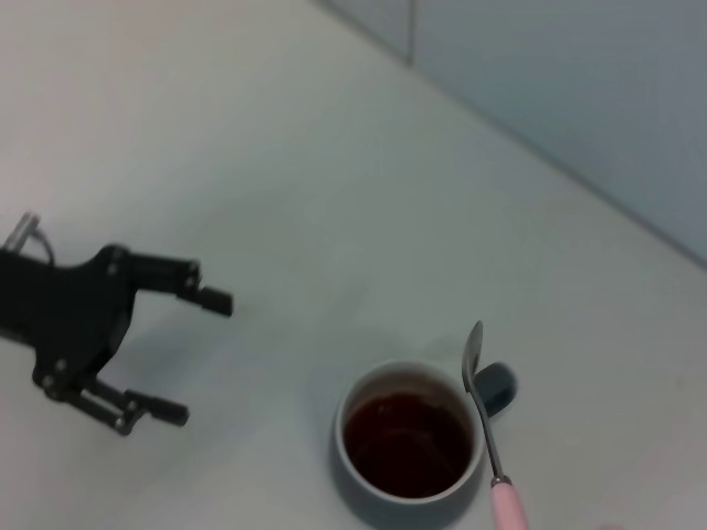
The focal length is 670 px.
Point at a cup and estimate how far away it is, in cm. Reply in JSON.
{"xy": [391, 378], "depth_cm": 38.2}
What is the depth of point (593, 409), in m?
0.45
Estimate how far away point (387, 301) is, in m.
0.49
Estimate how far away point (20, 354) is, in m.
0.47
